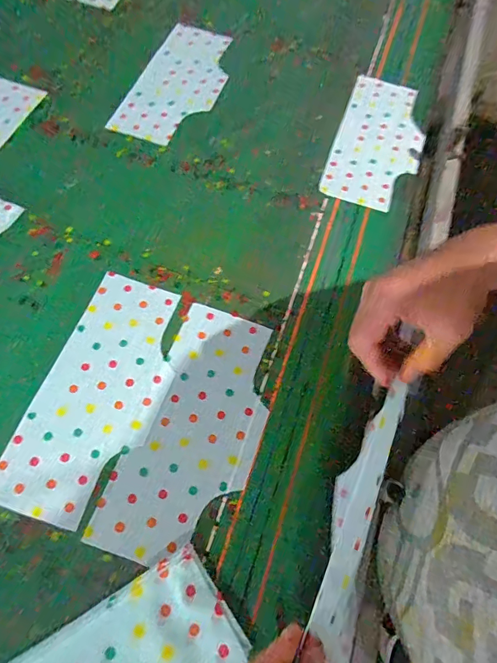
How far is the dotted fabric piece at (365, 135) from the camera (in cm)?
66.1
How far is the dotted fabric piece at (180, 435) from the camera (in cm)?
45.2
